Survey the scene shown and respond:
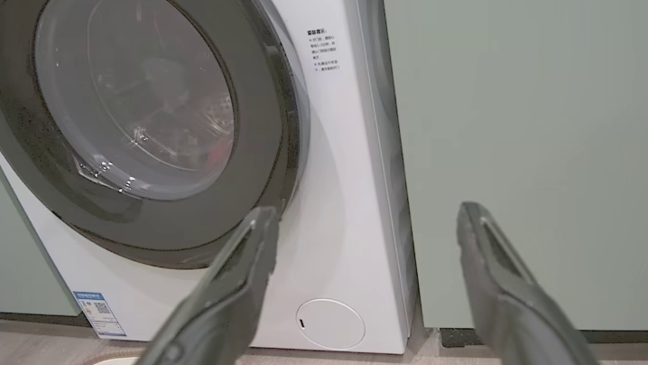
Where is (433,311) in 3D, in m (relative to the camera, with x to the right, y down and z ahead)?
(0.164, 0.192, 0.665)

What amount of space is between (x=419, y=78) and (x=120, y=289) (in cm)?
65.1

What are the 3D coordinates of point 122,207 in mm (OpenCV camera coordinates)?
(-296, 36, 682)

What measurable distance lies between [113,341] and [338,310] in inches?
20.88

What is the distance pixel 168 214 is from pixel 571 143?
53.9 centimetres

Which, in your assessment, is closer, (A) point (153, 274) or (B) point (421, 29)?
(B) point (421, 29)

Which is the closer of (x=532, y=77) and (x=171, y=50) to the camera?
(x=532, y=77)

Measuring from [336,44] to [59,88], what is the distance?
0.43 m

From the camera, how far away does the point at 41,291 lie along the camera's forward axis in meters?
0.91

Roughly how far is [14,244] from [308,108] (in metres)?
0.66

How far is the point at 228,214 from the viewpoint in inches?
24.08

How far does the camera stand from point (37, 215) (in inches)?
30.88

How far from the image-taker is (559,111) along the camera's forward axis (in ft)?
1.55

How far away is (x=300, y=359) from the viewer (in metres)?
0.80

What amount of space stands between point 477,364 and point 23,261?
32.80 inches

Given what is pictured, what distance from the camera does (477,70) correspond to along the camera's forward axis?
47.0 cm

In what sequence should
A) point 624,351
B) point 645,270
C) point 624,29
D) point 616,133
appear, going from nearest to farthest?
point 624,29 → point 616,133 → point 645,270 → point 624,351

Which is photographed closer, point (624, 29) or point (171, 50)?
point (624, 29)

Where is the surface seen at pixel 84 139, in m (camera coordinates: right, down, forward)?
(-0.360, -0.066, 0.692)

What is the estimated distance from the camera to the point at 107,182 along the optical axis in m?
0.70

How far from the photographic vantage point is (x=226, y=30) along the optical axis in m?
0.49

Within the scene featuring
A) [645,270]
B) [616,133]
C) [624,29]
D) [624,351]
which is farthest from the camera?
[624,351]

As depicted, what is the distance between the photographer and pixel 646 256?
537 mm
